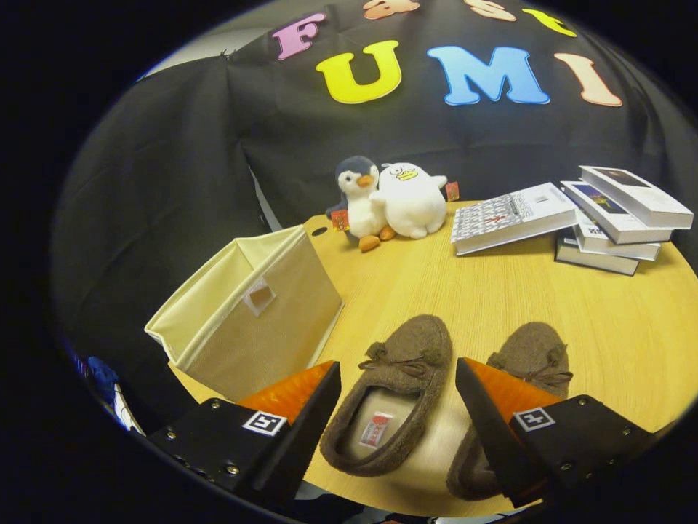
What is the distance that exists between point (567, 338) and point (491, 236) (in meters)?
0.242

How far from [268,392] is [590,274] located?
17.65 inches

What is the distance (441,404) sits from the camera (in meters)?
0.207

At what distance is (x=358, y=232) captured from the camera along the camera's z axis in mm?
550

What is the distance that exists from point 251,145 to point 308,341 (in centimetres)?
103.3

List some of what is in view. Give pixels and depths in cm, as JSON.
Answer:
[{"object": "round wooden table", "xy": [580, 319], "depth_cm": 19.4}, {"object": "cream fabric storage box", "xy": [254, 313], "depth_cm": 25.6}, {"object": "white duck plush", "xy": [411, 200], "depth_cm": 48.1}, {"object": "penguin plush", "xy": [360, 204], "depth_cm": 52.7}]

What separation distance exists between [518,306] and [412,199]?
1.071 feet

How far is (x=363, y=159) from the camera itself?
19.85 inches

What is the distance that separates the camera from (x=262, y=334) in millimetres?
264

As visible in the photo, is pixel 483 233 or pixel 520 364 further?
pixel 483 233

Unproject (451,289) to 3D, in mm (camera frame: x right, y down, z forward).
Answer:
(163, 50, 356)

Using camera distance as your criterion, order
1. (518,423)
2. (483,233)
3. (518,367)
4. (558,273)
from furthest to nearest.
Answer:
(483,233)
(558,273)
(518,367)
(518,423)

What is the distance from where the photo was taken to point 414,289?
15.42 inches

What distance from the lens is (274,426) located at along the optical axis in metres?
0.066

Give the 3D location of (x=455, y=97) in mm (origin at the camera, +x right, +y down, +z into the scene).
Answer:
(291, -607, 521)

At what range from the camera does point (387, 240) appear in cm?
56.5

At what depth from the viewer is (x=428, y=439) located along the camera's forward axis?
0.576 feet

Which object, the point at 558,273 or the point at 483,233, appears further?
the point at 483,233
